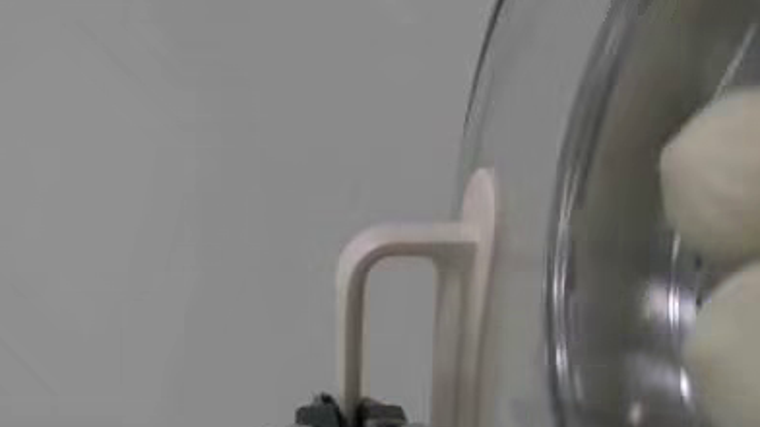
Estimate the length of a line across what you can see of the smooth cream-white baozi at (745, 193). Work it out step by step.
Real size ≈ 7.2 cm
Opposite edges: (745, 90), (745, 257)
Apparent size = 257 - 90 = 167 px
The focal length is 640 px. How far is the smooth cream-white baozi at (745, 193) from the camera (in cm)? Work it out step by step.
Depth = focal length · real size / apparent size = 640 · 7.2 / 167 = 27.6 cm
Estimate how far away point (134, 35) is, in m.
0.500
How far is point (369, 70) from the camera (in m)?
0.503
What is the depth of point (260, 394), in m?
0.568
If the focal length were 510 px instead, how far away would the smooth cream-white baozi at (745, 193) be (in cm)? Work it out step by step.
Depth = focal length · real size / apparent size = 510 · 7.2 / 167 = 22.0 cm
